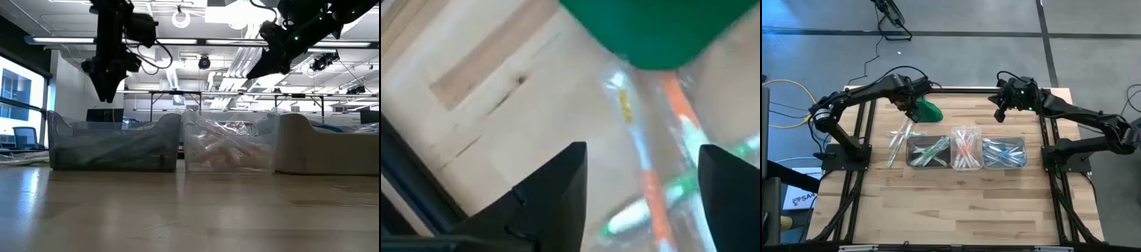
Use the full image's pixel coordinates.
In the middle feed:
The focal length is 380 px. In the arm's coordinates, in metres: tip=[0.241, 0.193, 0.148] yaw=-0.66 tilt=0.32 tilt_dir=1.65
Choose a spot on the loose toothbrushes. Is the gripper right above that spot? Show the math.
Loose toothbrushes: at (656, 195)
Going straight down, the gripper lands at: (673, 107)
Error right in the image: about -0.012 m
Error up in the image: about -0.063 m
Image right, in the arm's axes = (cos(yaw), sin(yaw)) = (cos(-0.66), sin(-0.66)) = (0.790, -0.613)
Image up, in the arm's axes = (-sin(yaw), cos(yaw)) = (0.613, 0.790)
Move = error right * image right + error up * image up = -0.012 * (0.790, -0.613) + (-0.063) * (0.613, 0.790) = (-0.048, -0.042) m
Target = tip + move = (0.241, 0.193) + (-0.048, -0.042) = (0.193, 0.151) m
Length of the move = sqrt((-0.048)^2 + (-0.042)^2) = 0.064 m
Lined up (within 0.02 m)? 0.064 >= 0.02, so no
